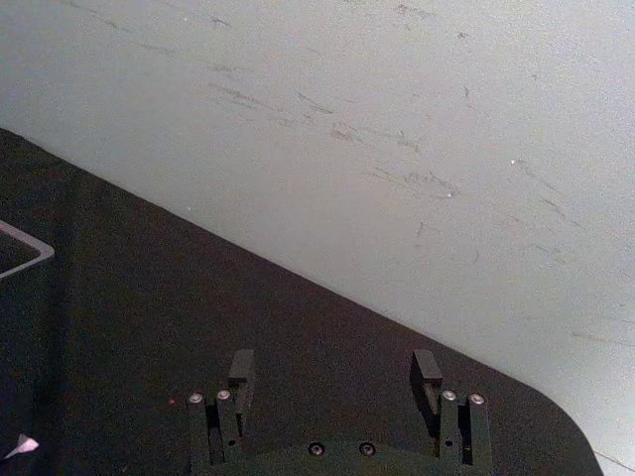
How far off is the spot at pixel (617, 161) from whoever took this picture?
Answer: 336 millimetres
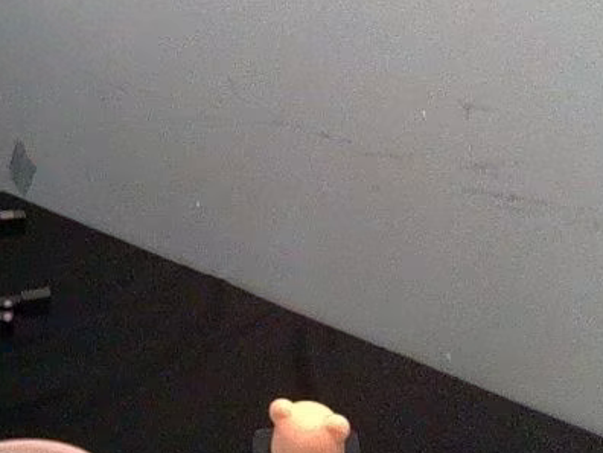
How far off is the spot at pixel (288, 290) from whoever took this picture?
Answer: 590 millimetres
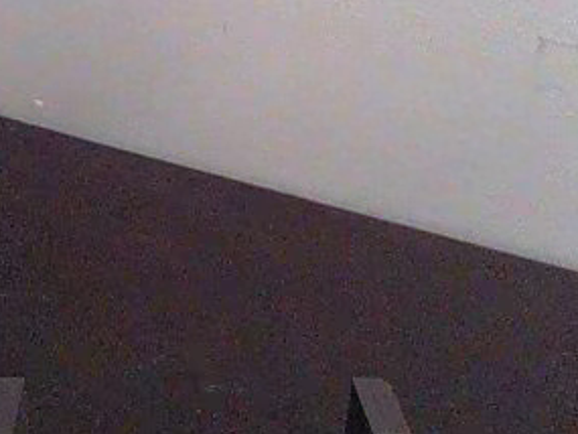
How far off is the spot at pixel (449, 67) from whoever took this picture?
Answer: 408 millimetres
